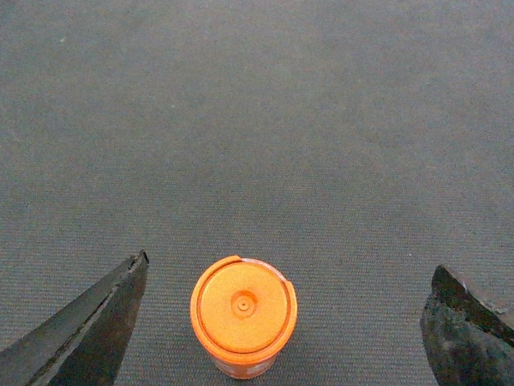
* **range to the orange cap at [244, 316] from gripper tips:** 5.2 centimeters.
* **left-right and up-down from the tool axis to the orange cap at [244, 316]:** 1.0 centimeters left and 4.7 centimeters down.
